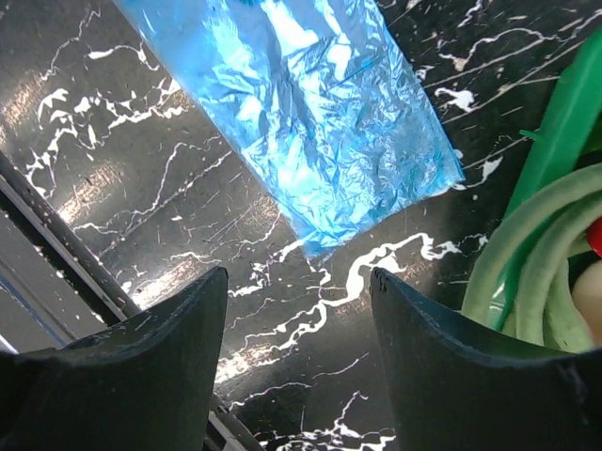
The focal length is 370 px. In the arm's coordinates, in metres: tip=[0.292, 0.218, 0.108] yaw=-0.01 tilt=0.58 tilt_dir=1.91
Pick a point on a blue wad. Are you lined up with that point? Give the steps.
Blue wad: at (308, 86)
Going straight down, the gripper lands at: (335, 211)
Gap right in the image ≈ -0.018 m
Gap up in the image ≈ 0.076 m
Image right, in the arm's axes = (cos(yaw), sin(yaw)) = (cos(-0.01), sin(-0.01)) = (1.000, -0.010)
Image up, in the arm's axes = (-sin(yaw), cos(yaw)) = (0.010, 1.000)
Move = gap right × image right + gap up × image up = -0.018 × (1.000, -0.010) + 0.076 × (0.010, 1.000) = (-0.017, 0.076) m
New position = tip + move = (0.292, 0.218) + (-0.017, 0.076) = (0.275, 0.294) m
Distance to move = √((-0.017)² + 0.076²) = 0.078 m
Lined up (within 0.02 m)? 0.078 ≥ 0.02, so no
